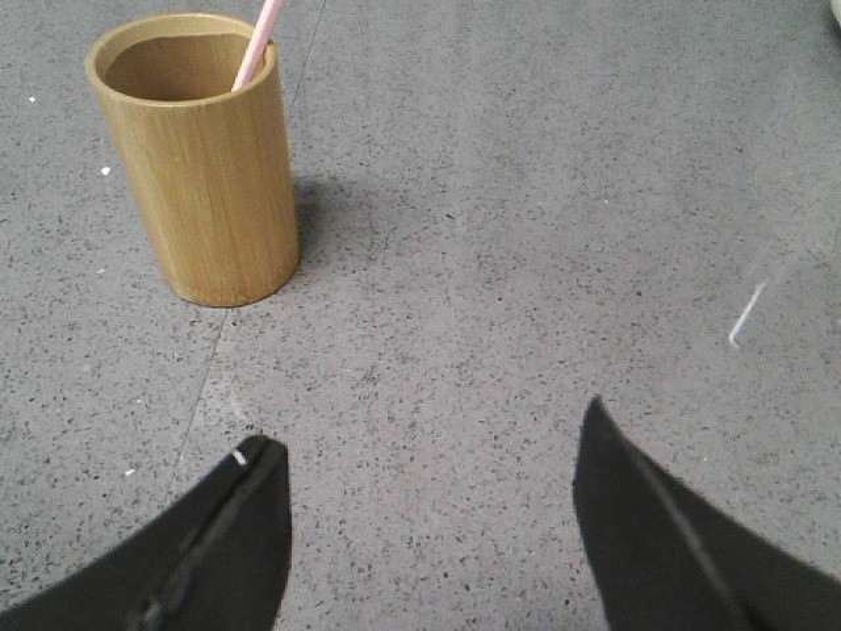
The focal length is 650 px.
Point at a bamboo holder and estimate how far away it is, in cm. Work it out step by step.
Pixel: (204, 158)
Endpoints: (121, 161), (288, 151)
Apparent size = sqrt((288 - 121)^2 + (161 - 151)^2) = 167 px
Real size: about 7.6 cm
Depth = focal length * real size / apparent size = 650 * 7.6 / 167 = 29.6 cm
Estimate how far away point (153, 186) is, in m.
0.300
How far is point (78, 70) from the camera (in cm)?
51.7
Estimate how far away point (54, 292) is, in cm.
37.0
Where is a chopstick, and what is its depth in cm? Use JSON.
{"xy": [259, 44], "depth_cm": 29.9}
